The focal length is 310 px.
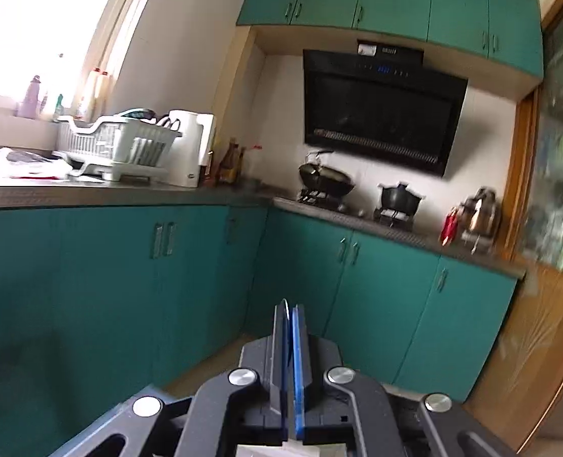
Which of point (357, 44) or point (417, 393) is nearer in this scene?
point (417, 393)

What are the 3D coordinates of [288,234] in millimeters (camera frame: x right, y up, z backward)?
(35, -30, -1507)

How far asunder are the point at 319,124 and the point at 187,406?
189.8 centimetres

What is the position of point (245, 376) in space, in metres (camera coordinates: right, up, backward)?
(-0.010, -0.040, -0.078)

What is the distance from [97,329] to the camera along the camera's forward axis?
67.7cm

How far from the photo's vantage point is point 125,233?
2.348 ft

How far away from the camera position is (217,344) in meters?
1.380

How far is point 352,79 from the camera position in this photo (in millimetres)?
1544

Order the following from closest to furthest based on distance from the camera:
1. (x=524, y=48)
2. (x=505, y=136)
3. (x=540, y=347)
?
1. (x=540, y=347)
2. (x=524, y=48)
3. (x=505, y=136)

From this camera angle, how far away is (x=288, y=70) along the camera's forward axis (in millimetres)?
1976

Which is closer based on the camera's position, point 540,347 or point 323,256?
point 540,347

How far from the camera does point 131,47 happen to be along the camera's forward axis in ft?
3.494

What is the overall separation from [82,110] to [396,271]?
4.991ft

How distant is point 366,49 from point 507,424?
1938 mm

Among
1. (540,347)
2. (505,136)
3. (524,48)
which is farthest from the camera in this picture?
(505,136)

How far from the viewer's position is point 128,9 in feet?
3.346

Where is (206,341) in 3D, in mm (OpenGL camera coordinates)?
(-327, -486, -1260)

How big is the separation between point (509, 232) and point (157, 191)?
1.774 meters

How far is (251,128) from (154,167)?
1.314 m

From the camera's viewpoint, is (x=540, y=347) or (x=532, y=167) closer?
(x=540, y=347)

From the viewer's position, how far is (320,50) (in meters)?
1.491

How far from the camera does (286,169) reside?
200.4 cm

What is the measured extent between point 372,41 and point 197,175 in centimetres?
125.3
